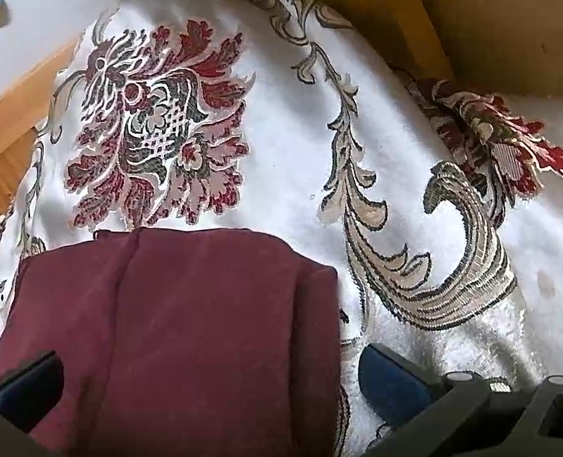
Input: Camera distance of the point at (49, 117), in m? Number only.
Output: 0.385
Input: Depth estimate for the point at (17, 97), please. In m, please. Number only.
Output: 0.442
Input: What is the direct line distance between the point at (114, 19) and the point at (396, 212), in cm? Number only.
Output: 30.0
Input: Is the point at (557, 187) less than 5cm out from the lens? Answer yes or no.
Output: No.
